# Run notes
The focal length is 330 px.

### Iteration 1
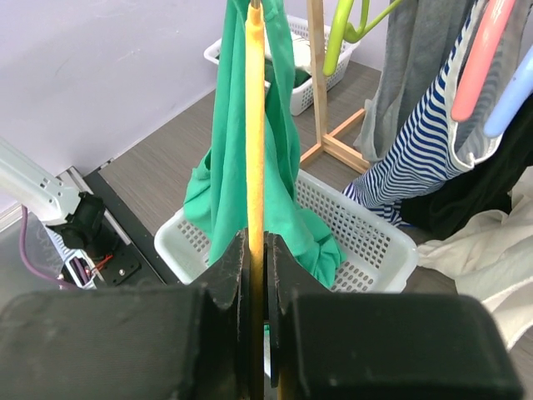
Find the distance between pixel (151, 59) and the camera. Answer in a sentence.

The z-distance from the camera to pixel (151, 59) is 84.4 cm.

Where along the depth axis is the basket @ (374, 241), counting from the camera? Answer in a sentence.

The z-distance from the camera to the basket @ (374, 241) is 50.6 cm.

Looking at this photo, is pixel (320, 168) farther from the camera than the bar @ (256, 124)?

yes

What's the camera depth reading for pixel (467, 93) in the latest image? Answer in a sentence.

Seen from the camera, pixel (467, 93) in the latest image lies at a depth of 17.9 cm.

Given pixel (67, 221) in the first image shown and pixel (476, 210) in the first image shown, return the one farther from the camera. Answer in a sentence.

Checking pixel (67, 221) in the first image shown against pixel (476, 210) in the first image shown, the farther from the camera turns out to be pixel (67, 221) in the first image shown.


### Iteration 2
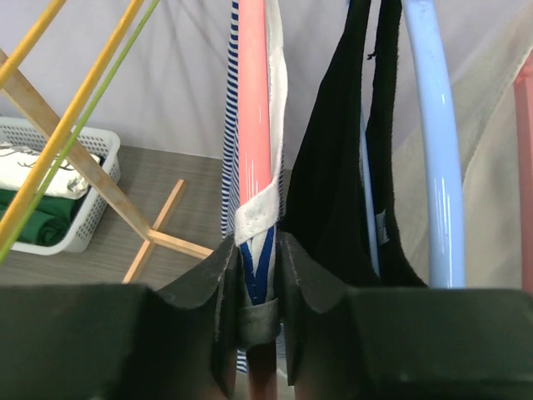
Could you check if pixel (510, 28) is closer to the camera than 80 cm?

yes

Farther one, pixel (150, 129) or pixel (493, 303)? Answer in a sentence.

When pixel (150, 129) and pixel (493, 303) are compared by camera distance, the farther is pixel (150, 129).

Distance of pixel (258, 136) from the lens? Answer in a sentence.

Relative to the camera, pixel (258, 136) sits at a depth of 13.4 cm.

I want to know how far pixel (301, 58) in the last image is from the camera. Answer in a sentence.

The depth of pixel (301, 58) in the last image is 46.8 cm.

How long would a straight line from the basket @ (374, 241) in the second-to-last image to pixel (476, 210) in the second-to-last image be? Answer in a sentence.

The distance from the basket @ (374, 241) in the second-to-last image to pixel (476, 210) in the second-to-last image is 15.0 cm.

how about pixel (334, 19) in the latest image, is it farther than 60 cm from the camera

no

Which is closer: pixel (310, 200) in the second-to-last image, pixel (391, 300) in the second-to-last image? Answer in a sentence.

Between pixel (391, 300) in the second-to-last image and pixel (310, 200) in the second-to-last image, the nearer to the camera turns out to be pixel (391, 300) in the second-to-last image.

